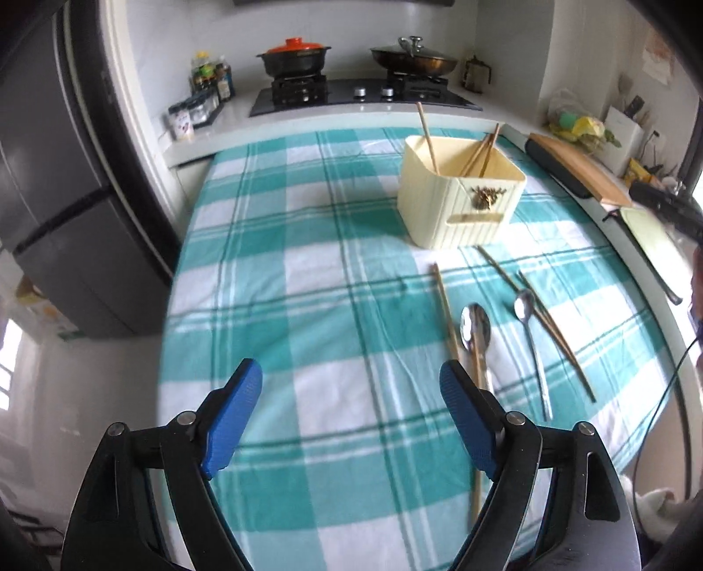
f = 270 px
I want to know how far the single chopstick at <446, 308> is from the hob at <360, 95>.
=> About 27.8 inches.
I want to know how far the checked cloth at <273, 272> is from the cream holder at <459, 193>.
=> About 10.5 inches.
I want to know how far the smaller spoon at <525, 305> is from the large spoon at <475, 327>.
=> About 3.7 inches.
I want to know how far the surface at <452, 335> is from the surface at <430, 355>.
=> About 1.5 inches.
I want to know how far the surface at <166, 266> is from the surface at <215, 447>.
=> About 36.9 inches.
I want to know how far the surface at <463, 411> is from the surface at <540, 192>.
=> About 25.7 inches.
